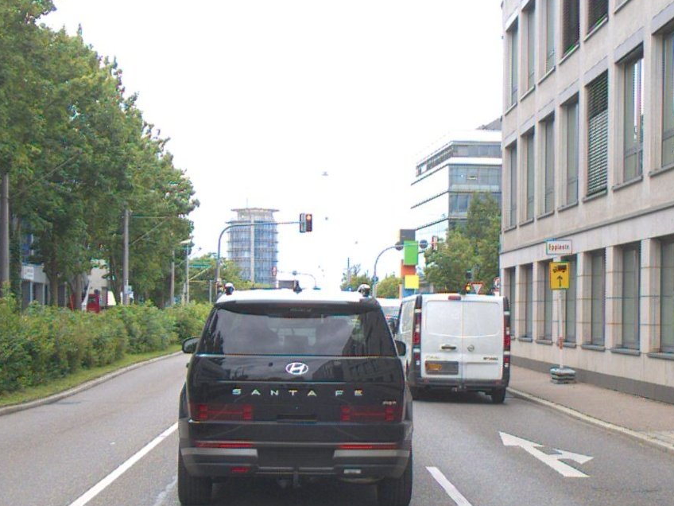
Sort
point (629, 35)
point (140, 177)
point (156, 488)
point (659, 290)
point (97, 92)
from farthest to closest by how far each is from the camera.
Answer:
point (140, 177)
point (97, 92)
point (629, 35)
point (659, 290)
point (156, 488)

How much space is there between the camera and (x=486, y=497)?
435 inches

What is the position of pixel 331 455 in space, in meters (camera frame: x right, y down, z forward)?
(-0.04, 1.40, 9.25)

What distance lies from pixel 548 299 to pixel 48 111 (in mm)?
24064

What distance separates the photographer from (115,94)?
58.4m

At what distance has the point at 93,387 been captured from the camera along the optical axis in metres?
28.5

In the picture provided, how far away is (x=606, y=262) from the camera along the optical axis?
88.0ft

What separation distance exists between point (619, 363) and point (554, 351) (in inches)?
256

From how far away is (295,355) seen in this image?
9.21 meters

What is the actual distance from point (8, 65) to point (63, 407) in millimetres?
14457

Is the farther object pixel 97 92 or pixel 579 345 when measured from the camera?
pixel 97 92

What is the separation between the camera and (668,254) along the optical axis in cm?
2345

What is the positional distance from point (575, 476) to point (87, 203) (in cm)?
5275

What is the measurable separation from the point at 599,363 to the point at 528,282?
9.70 metres

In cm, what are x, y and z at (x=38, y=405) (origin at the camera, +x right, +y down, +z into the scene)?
(-533, 259, 2275)

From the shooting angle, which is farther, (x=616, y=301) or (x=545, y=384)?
(x=545, y=384)

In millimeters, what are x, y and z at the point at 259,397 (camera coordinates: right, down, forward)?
(-557, 983, 9139)

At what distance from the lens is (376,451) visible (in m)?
9.24

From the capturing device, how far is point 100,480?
473 inches

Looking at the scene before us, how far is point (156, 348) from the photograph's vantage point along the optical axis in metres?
48.2

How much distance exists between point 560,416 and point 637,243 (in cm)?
581

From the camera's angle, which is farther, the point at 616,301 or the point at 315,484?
the point at 616,301

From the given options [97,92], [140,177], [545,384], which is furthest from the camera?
[140,177]
